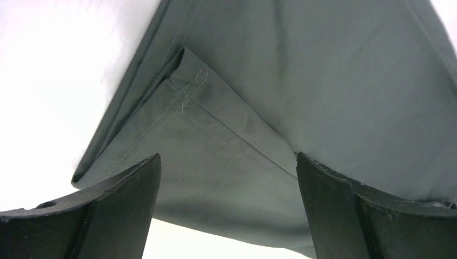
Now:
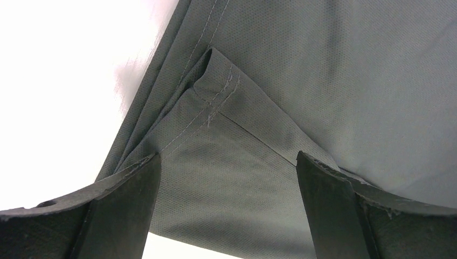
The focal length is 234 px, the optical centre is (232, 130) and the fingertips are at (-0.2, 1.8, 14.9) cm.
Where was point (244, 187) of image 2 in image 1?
[213, 169]
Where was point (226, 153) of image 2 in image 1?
[197, 137]
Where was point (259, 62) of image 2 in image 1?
[223, 61]
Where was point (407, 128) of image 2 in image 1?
[347, 118]
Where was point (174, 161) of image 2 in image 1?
[153, 144]
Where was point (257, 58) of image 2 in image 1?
[221, 57]
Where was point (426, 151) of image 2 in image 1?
[364, 139]
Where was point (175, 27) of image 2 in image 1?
[153, 30]
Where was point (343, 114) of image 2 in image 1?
[294, 106]
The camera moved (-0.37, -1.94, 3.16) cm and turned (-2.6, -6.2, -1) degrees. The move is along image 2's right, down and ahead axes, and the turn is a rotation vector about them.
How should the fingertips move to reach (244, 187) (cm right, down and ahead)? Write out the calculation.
In image 1: (213, 169)
Lens distortion: small
Without the rotation = (213, 169) rotated by (2.6, 6.2, 1) degrees = (238, 158)
Parallax in y = 158 - 187 = -29 px
Pixels from centre = 158 - 130 = 28 px
Depth = (focal length * move down - pixels from centre * move ahead) / parallax = (234 * (-1.94) - 28 * 3.16) / (-29) = (-453.96 - 88.48) / (-29) = -542.44 / (-29) = 18.7 cm
Right of the camera = (x - centre x) * depth / focal length = (244 - 232) * 18.7 / 234 = 1.0 cm
Down from the camera = (y - centre y) * depth / focal length = (187 - 130) * 18.7 / 234 = 4.6 cm
From the fingertips = (right, down, depth) - fingertips = (1.0, 4.6, 18.7) - (-0.2, 1.8, 14.9) = (1.2, 2.8, 3.8) cm
Is that point where the fingertips would close? no
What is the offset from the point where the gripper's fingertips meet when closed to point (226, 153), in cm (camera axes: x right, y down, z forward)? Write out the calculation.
In image 1: (197, 137)
Lens distortion: small
Without the rotation = (197, 137) rotated by (2.6, 6.2, 1) degrees = (223, 126)
Parallax in y = 126 - 153 = -27 px
Pixels from centre = 126 - 130 = -4 px
Depth = (focal length * move down - pixels from centre * move ahead) / parallax = (234 * (-1.94) - (-4) * 3.16) / (-27) = (-453.96 - (-12.64)) / (-27) = -441.32 / (-27) = 16.3 cm
Right of the camera = (x - centre x) * depth / focal length = (226 - 232) * 16.3 / 234 = -0.4 cm
Down from the camera = (y - centre y) * depth / focal length = (153 - 130) * 16.3 / 234 = 1.6 cm
From the fingertips = (right, down, depth) - fingertips = (-0.4, 1.6, 16.3) - (-0.2, 1.8, 14.9) = (-0.2, -0.2, 1.4) cm
Is that point where the fingertips would close? maybe
